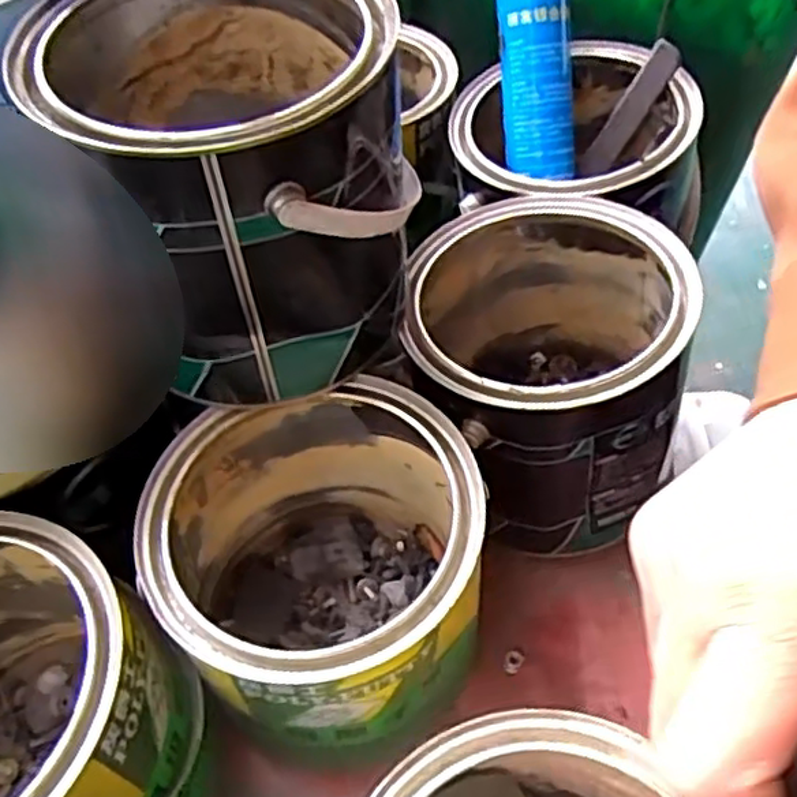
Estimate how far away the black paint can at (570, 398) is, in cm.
49.8
